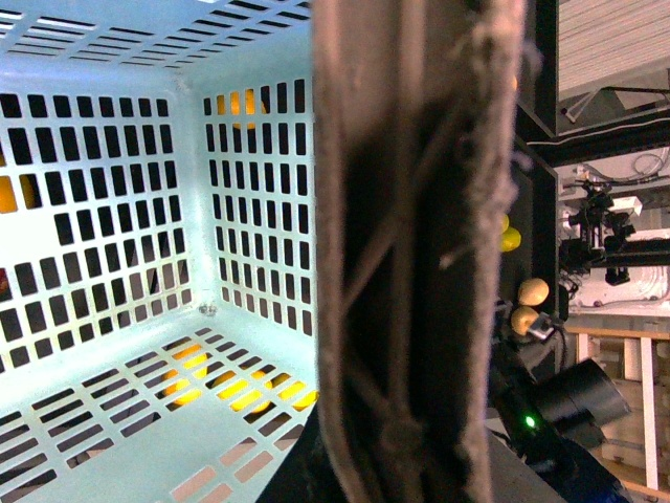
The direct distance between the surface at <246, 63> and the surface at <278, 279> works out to 6 inches.
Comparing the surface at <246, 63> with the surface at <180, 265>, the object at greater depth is the surface at <180, 265>.
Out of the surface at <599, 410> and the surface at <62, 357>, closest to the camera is the surface at <62, 357>.
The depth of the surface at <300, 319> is 12 inches.
